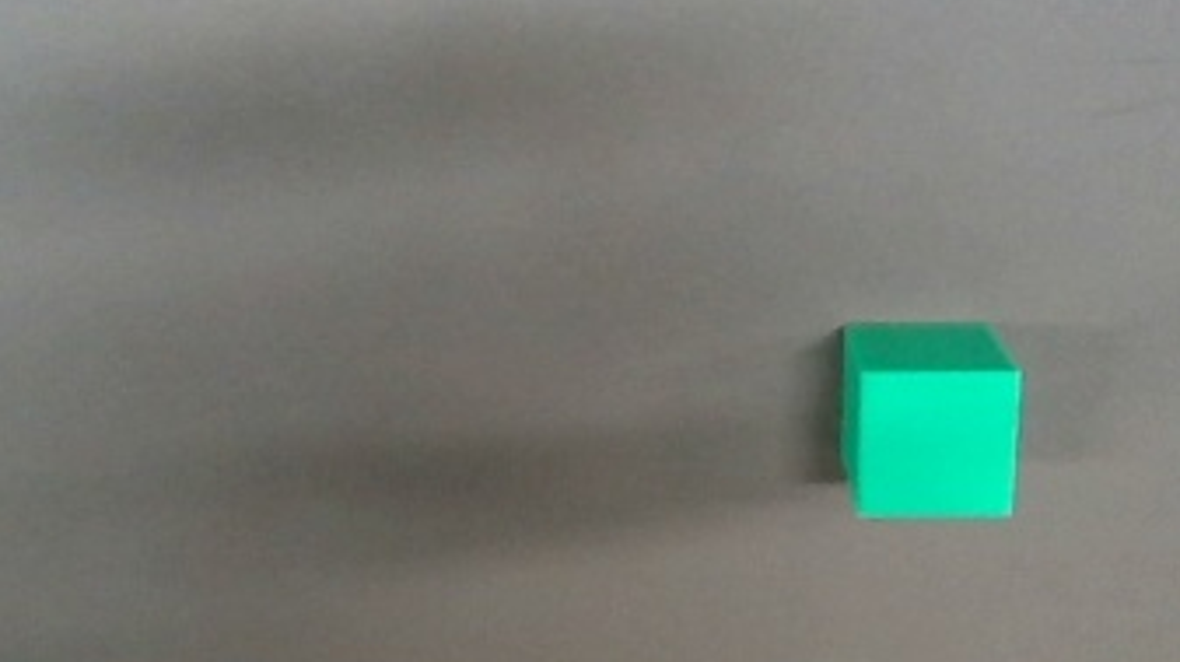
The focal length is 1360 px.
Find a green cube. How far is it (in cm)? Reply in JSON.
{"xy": [933, 394], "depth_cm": 29.5}
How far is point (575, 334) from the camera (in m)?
0.33
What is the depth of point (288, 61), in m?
0.30
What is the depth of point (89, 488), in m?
0.34
